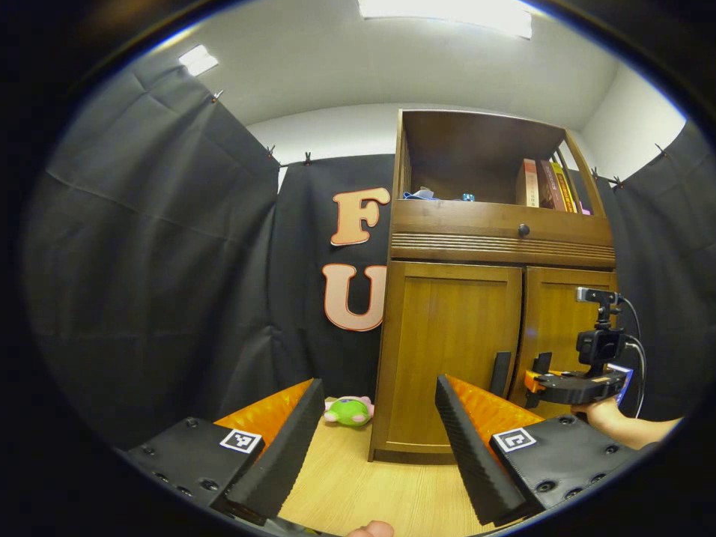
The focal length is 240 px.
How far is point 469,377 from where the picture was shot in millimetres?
408

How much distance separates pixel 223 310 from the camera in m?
0.78

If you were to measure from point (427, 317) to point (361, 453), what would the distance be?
19.47 inches

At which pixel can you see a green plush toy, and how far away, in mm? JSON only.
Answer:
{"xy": [349, 412], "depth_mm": 642}

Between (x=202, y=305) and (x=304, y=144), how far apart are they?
2.09 m

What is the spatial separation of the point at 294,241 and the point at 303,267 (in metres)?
0.16

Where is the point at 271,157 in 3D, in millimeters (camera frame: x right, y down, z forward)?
(-500, -707, 1161)

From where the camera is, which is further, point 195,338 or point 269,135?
point 269,135

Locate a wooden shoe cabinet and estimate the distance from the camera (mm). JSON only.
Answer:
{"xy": [499, 313], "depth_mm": 418}

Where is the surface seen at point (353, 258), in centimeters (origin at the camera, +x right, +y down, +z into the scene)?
(-1.9, -5.4, 107.7)

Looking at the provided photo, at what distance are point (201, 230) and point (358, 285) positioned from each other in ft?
2.27

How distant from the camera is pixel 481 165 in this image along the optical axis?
32.37 inches

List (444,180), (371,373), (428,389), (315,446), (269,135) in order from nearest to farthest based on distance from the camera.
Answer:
1. (428,389)
2. (315,446)
3. (444,180)
4. (371,373)
5. (269,135)

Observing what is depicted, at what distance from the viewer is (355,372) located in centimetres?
102.6

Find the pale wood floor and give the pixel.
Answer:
(364, 492)

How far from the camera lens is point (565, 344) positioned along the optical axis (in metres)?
0.36

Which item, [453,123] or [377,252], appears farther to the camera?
[377,252]

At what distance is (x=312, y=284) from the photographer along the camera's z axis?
44.50 inches

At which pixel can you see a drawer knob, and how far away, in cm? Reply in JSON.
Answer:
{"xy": [523, 230], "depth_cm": 41.7}

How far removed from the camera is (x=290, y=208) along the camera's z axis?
3.938ft

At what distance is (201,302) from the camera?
2.175 feet
